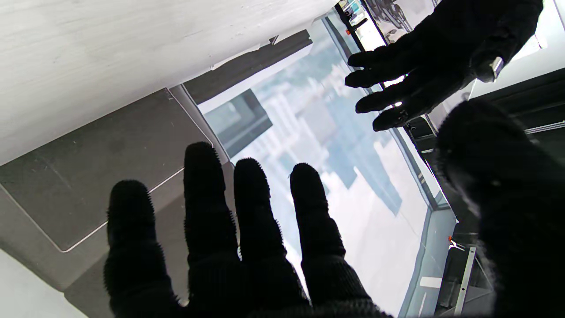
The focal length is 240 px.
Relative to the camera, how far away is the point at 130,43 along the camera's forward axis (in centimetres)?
27.4

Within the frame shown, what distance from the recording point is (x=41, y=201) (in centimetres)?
37.8

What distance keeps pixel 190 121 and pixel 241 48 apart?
0.21 m

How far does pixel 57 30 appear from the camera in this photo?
192 mm

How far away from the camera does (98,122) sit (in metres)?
0.44

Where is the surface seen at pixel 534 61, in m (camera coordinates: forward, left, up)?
(2.366, -2.566, 0.994)

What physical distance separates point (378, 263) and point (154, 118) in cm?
83.0

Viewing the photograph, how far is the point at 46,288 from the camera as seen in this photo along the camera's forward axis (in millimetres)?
363

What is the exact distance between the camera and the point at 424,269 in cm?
98.5

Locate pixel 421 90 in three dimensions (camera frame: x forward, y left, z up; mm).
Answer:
(241, -143, 70)

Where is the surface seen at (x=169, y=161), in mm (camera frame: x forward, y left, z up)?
(502, 228, -2)

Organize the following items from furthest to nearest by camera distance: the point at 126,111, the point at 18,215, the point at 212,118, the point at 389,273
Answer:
the point at 389,273 > the point at 212,118 > the point at 126,111 > the point at 18,215

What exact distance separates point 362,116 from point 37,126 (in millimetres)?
900

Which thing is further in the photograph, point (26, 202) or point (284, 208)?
point (284, 208)

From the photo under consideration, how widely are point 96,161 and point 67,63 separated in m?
0.25

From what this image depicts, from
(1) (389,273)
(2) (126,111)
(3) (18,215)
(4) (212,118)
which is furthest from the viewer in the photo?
(1) (389,273)

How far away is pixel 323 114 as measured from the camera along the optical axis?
2.698 feet

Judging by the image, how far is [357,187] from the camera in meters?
0.85

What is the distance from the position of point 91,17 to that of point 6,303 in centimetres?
43.0

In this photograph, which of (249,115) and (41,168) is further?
(249,115)

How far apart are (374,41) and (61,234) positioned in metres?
1.26

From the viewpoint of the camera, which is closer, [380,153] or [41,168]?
[41,168]

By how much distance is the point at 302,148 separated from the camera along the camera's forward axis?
2.443 ft
